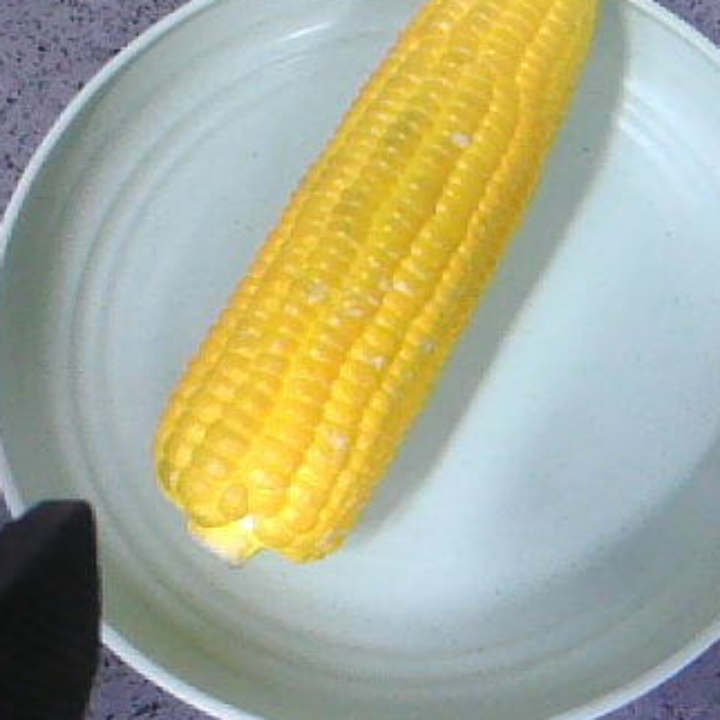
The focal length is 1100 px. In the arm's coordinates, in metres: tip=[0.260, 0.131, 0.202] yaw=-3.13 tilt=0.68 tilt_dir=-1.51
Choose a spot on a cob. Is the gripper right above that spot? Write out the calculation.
Cob: pixel (300, 394)
Where the gripper would land: (449, 619)
Gap right in the picture ~ -0.029 m
Gap up in the picture ~ 0.041 m
Picture right, in the arm's axes = (cos(yaw), sin(yaw)) = (cos(-3.13), sin(-3.13)) = (-1.000, -0.012)
Picture up, in the arm's axes = (-sin(yaw), cos(yaw)) = (0.012, -1.000)
Move = gap right * picture right + gap up * picture up = -0.029 * (-1.000, -0.012) + 0.041 * (0.012, -1.000) = (0.029, -0.041) m
New position = tip + move = (0.260, 0.131) + (0.029, -0.041) = (0.289, 0.090) m
Length of the move = sqrt(0.029**2 + (-0.041)**2) = 0.050 m
Lined up (within 0.02 m)? 0.050 >= 0.02, so no
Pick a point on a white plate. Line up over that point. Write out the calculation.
White plate: pixel (564, 535)
Where the gripper would land: (449, 619)
Gap right in the picture ~ 0.026 m
Gap up in the picture ~ 0.019 m
Picture right, in the arm's axes = (cos(yaw), sin(yaw)) = (cos(-3.13), sin(-3.13)) = (-1.000, -0.012)
Picture up, in the arm's axes = (-sin(yaw), cos(yaw)) = (0.012, -1.000)
Move = gap right * picture right + gap up * picture up = 0.026 * (-1.000, -0.012) + 0.019 * (0.012, -1.000) = (-0.026, -0.019) m
New position = tip + move = (0.260, 0.131) + (-0.026, -0.019) = (0.234, 0.112) m
Length of the move = sqrt((-0.026)**2 + (-0.019)**2) = 0.032 m
Lined up already (within 0.02 m)? 0.032 >= 0.02, so no
